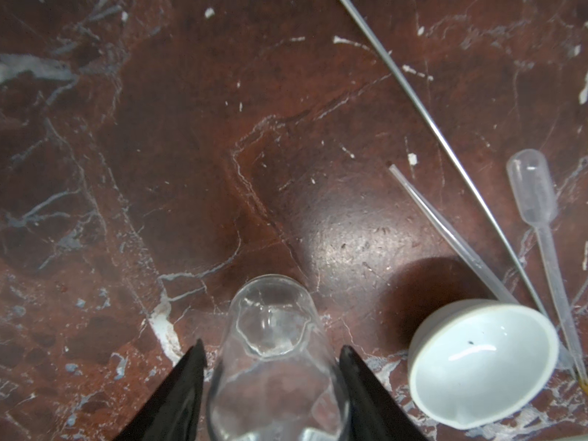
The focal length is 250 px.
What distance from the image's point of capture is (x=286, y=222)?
0.372 feet

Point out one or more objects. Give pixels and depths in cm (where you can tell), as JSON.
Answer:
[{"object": "white round dish", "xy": [480, 355], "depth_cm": 14.0}, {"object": "small clear beaker", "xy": [272, 305]}]

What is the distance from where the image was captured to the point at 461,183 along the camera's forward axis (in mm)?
119

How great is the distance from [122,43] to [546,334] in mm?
208

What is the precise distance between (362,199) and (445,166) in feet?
0.126

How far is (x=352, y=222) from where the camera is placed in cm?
11.8

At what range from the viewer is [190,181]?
0.103m

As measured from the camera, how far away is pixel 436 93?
0.353ft

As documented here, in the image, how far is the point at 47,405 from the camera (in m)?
0.123

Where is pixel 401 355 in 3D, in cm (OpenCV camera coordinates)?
(5.8, 7.0, 14.3)

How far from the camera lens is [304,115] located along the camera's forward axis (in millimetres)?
102

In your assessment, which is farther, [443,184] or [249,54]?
[443,184]

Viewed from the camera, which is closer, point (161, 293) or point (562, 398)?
point (161, 293)

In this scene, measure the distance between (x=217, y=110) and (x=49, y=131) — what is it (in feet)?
0.223

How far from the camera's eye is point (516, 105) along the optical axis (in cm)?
11.3

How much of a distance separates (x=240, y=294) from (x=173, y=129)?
0.239ft

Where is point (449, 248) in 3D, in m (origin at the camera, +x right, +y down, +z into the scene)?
(0.074, 0.013, 0.127)
